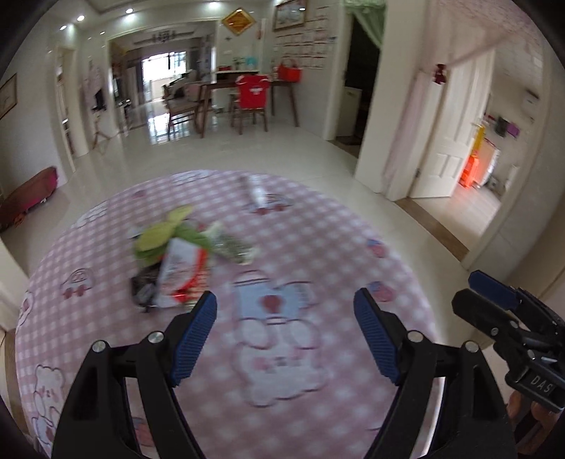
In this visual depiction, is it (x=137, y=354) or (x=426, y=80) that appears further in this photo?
(x=426, y=80)

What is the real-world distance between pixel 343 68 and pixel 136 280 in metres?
3.009

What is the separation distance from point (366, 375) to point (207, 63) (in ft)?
17.466

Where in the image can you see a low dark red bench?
(32,192)

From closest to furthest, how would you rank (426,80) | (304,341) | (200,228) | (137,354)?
(137,354) < (304,341) < (200,228) < (426,80)

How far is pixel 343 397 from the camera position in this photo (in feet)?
0.401

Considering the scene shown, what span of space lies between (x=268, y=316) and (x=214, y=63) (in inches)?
190.28

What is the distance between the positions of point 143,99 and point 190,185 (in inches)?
213.30

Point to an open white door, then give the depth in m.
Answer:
[456, 141], 1.484 m

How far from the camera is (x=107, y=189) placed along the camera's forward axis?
1598mm

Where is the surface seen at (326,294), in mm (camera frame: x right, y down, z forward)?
(41, 57, 204)

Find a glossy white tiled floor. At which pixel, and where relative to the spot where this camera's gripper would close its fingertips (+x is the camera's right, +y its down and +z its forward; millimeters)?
[283, 152], offset (-12, -964, 2152)

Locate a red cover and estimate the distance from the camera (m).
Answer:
(253, 94), 2.310 m

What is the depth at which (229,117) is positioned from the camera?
10.906ft

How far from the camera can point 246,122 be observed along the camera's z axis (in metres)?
3.106

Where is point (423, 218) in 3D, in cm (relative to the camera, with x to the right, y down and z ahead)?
(123.3, -15.6, 164.2)

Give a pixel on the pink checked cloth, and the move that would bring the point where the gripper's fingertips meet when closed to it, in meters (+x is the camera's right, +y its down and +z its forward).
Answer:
(335, 247), offset (0.061, -0.021, 0.121)

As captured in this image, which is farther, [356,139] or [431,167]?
[356,139]

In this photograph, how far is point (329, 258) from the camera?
0.238m

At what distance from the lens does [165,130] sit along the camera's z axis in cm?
284.9

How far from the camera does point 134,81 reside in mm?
3010

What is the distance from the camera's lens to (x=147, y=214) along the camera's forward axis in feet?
0.910
